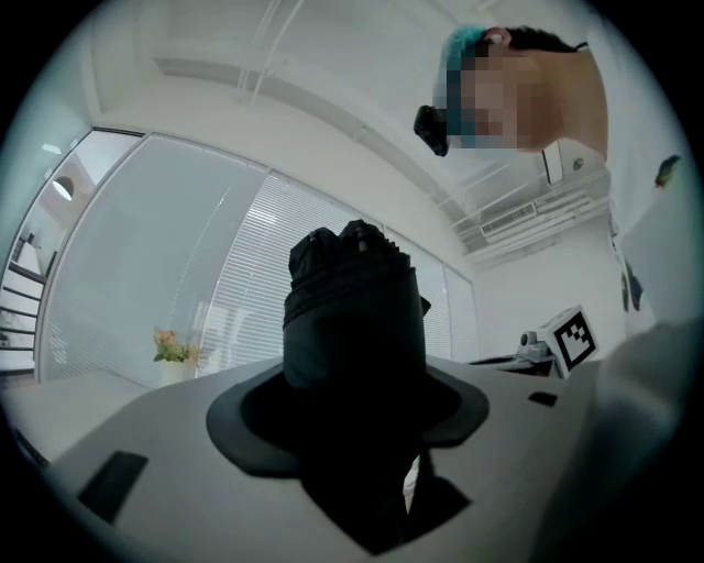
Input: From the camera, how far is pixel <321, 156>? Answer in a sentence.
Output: The camera is separated from pixel <321, 156> by 1.33 m.
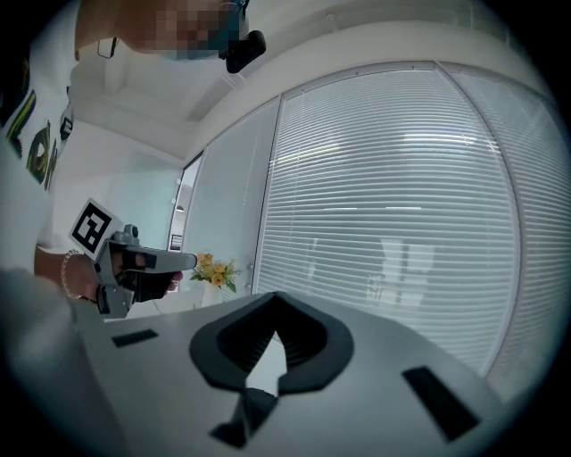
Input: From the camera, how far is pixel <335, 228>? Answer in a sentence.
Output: The camera is separated from pixel <335, 228> by 0.48 m.
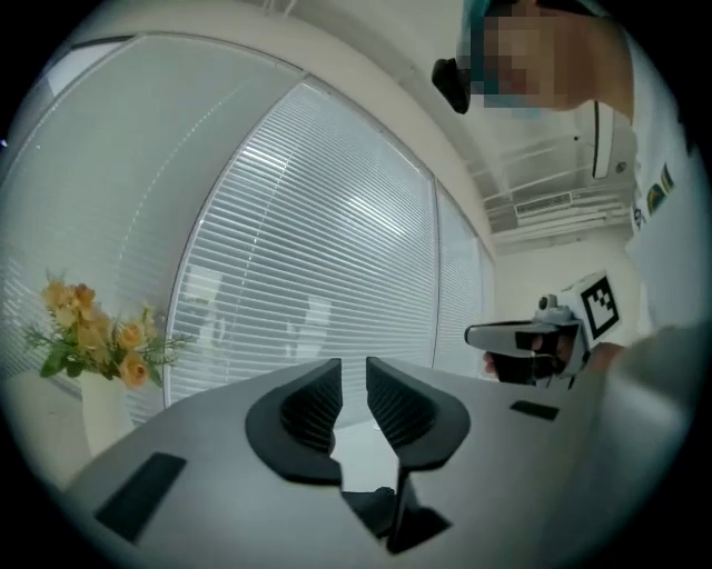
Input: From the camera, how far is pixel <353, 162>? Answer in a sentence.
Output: The camera is separated from pixel <353, 162> by 0.65 m.
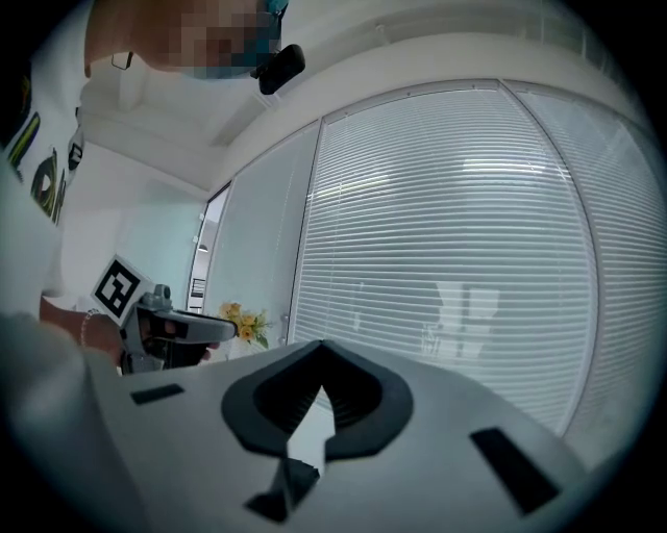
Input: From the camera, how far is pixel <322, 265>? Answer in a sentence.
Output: The camera is separated from pixel <322, 265> by 0.62 m.
